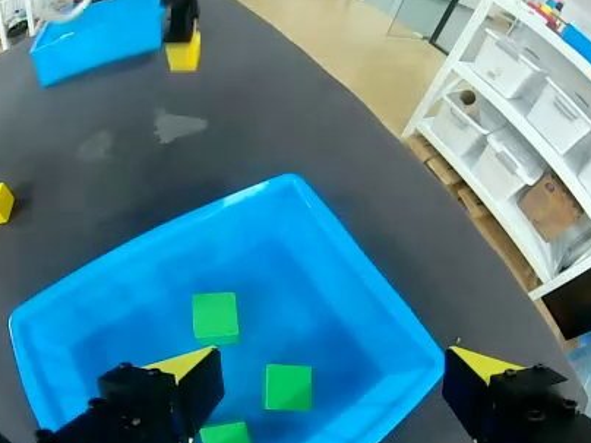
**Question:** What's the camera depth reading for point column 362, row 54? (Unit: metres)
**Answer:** Around 2.058 meters.

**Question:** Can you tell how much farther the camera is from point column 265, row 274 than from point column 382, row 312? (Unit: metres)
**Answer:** Around 0.062 meters.

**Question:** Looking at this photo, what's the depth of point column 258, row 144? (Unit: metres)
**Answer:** Around 0.330 meters.

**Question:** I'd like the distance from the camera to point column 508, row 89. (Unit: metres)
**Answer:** Around 0.971 meters.

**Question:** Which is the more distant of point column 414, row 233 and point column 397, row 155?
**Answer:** Point column 397, row 155.

